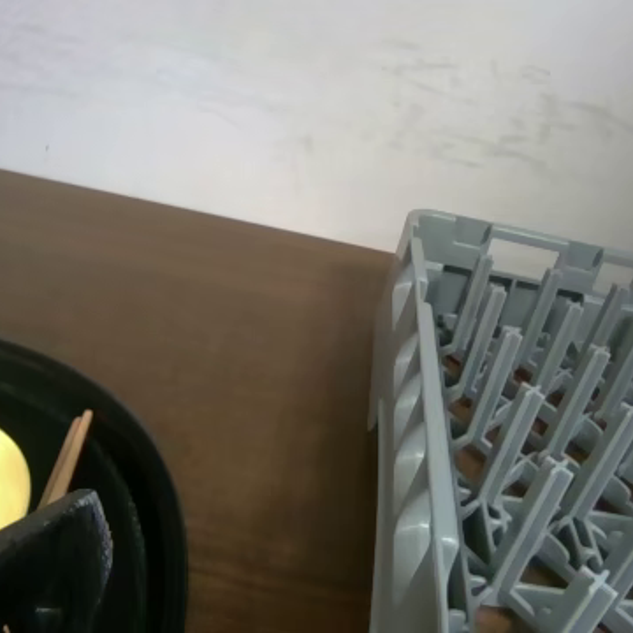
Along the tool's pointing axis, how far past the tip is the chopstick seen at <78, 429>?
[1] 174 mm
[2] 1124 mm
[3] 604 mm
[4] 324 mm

1

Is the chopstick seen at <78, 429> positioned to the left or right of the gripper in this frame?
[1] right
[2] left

2

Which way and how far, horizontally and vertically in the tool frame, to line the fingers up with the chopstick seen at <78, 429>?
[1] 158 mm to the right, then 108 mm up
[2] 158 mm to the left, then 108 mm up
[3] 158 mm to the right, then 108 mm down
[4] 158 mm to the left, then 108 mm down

4

